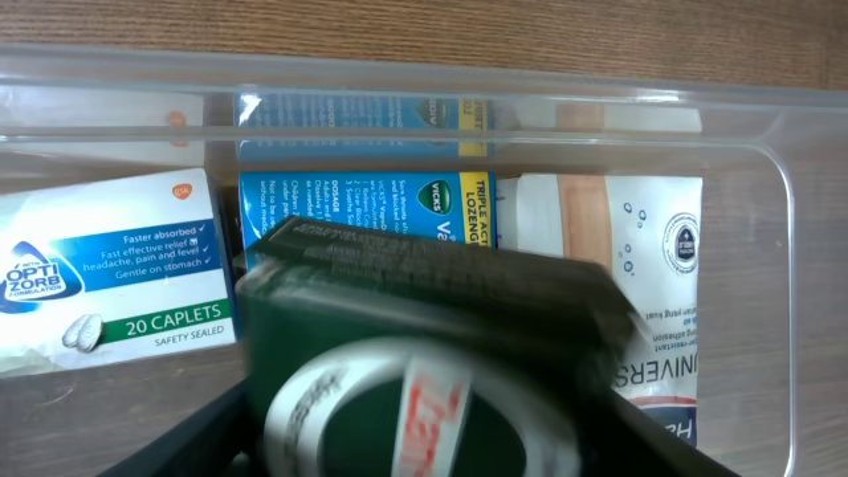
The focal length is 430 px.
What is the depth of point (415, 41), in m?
0.17
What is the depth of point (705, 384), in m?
0.22
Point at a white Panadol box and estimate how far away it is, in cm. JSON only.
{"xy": [115, 289], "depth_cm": 11.0}
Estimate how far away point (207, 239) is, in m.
0.12
